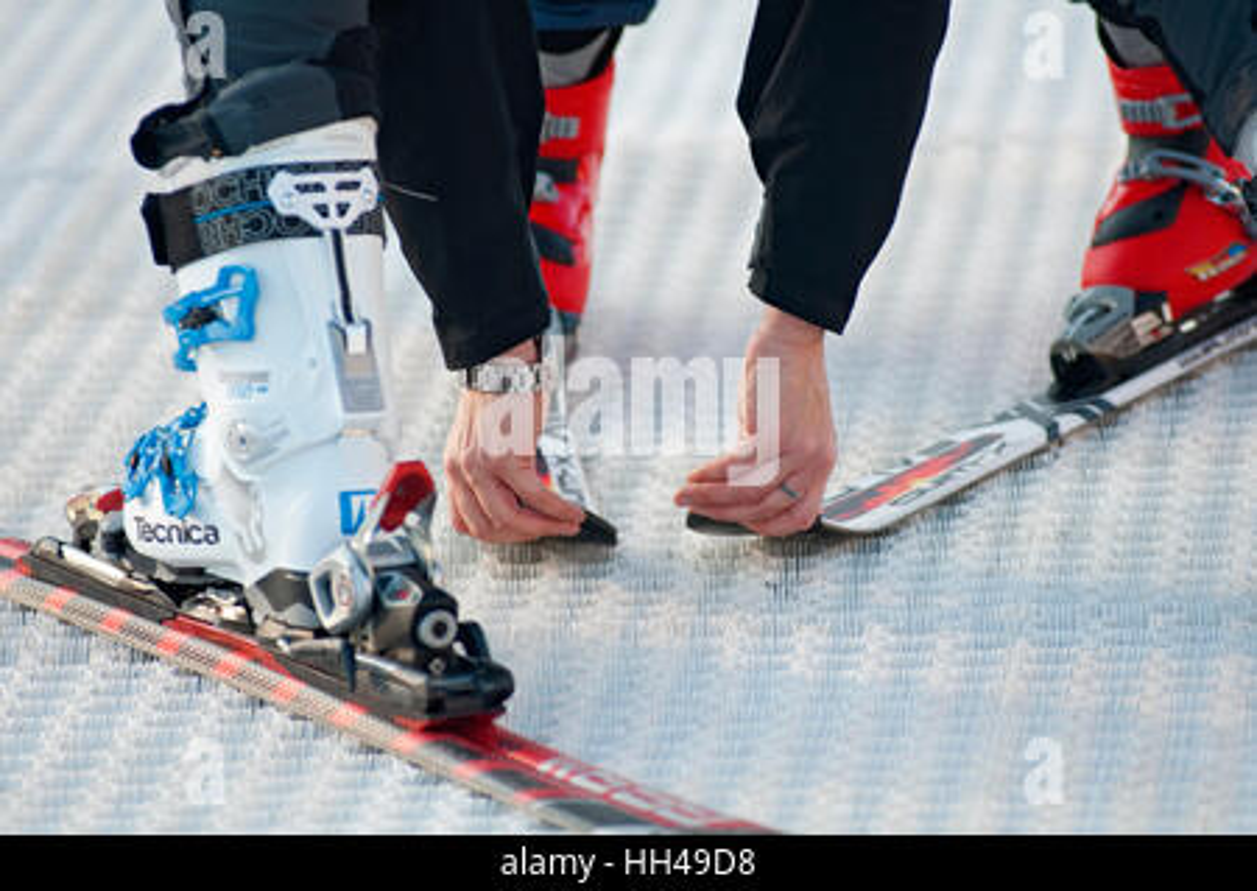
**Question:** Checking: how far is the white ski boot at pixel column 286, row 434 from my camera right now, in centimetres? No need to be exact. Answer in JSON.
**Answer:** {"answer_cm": 195}

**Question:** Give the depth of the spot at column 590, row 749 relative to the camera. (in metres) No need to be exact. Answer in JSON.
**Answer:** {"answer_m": 2.00}

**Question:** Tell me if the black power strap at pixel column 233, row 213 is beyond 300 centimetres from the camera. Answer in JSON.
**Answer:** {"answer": false}

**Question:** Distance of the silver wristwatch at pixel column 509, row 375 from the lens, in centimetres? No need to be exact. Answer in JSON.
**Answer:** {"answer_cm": 215}

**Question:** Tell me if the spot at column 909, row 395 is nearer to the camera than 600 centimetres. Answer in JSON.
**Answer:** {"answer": true}

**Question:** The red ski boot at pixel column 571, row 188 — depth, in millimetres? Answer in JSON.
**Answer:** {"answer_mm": 2592}

